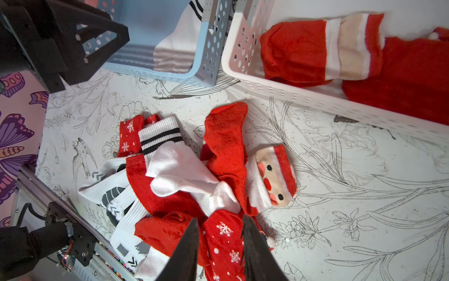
Input: Should a hand pushing the plain red soft fabric sock at column 392, row 95 toward the gripper rest on its left side, camera's view?
1) no 2) yes
Output: 1) no
Input: Which of the gripper's sides, right or left, faces the plain red soft fabric sock at column 392, row 95 from the wrist camera's view?
1) right 2) left
Output: 1) right
Input: Ignoring the half of the frame that the part of the white basket at column 400, row 19 is in, which half remains to look at, left or right?
1) right 2) left
Output: 2) left
Input: If you stood beside the camera facing the same way as the lens, which side is the white basket at column 400, row 19 on, right or left?
1) right 2) left
Output: 1) right
